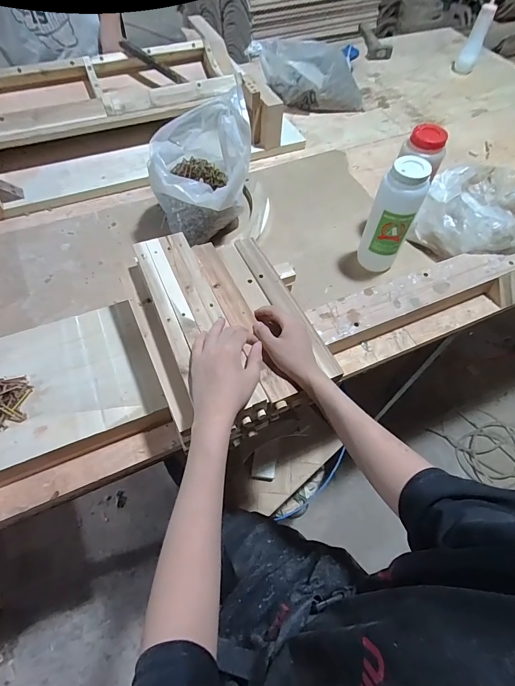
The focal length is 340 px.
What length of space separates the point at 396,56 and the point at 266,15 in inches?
27.84

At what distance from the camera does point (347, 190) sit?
2.942 ft

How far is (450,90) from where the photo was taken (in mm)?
1244

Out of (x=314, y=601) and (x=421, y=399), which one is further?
(x=421, y=399)

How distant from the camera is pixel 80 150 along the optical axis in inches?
37.20

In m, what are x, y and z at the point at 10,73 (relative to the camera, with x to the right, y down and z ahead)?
(-0.641, -0.692, 0.933)

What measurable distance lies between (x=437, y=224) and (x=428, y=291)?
18.6 centimetres

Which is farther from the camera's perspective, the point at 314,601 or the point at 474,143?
the point at 474,143

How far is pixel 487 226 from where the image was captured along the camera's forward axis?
72.0cm

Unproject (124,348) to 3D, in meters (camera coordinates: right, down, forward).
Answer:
(-0.230, 0.013, 0.586)

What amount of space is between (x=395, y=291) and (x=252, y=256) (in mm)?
288

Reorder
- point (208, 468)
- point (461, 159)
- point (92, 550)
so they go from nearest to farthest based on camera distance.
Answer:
point (208, 468)
point (461, 159)
point (92, 550)

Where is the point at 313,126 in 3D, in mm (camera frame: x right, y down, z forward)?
(168, -642, 1079)

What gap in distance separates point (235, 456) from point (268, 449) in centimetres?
8.4

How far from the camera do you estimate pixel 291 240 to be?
0.798m

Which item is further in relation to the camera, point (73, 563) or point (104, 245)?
point (73, 563)

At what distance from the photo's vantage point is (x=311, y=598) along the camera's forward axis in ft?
1.195

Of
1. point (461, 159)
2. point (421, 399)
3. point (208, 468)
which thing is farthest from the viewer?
point (421, 399)

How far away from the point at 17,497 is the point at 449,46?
1.973 metres

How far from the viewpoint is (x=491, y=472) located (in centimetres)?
131.1

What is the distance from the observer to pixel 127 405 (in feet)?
1.721

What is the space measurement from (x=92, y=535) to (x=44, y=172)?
1.140m

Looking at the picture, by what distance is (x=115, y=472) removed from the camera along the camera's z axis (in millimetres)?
512
